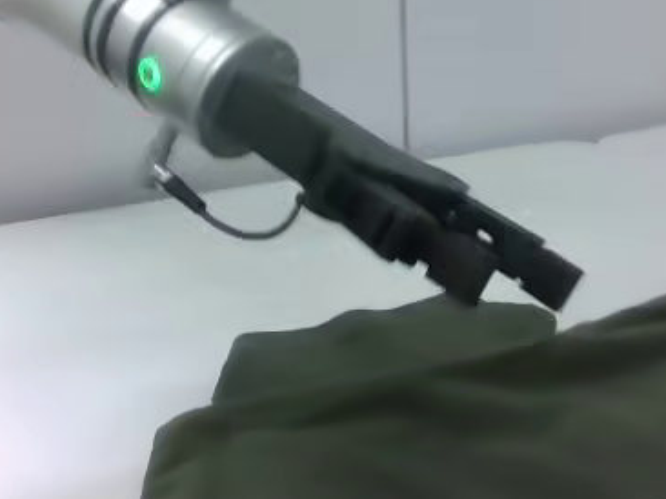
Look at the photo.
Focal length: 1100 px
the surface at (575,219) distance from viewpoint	31.3 inches
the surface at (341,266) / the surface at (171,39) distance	11.4 inches
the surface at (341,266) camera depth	29.0 inches
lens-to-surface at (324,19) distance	35.1 inches
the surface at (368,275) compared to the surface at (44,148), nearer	the surface at (368,275)
